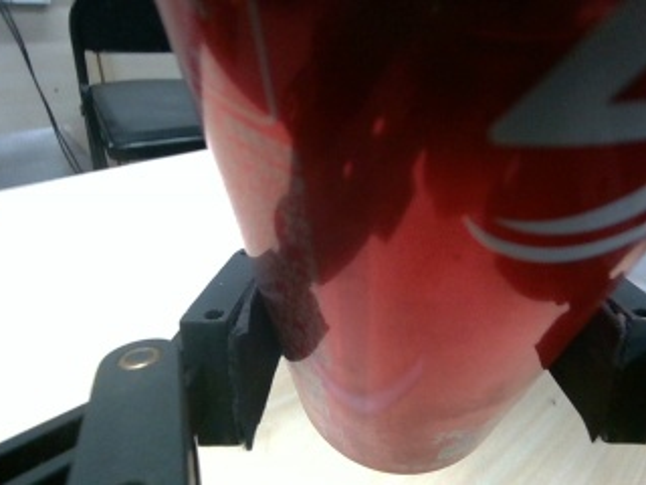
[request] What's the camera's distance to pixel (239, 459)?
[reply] 25.7cm.
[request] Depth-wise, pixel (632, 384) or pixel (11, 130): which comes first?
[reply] Pixel (632, 384).
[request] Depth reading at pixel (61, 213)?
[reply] 41.8cm.
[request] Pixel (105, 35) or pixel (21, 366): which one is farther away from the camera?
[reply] Pixel (105, 35).
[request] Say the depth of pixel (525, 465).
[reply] 26.2cm.
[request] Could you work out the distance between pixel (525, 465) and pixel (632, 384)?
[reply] 23.9cm.
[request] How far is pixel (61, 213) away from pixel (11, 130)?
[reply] 118.3cm.
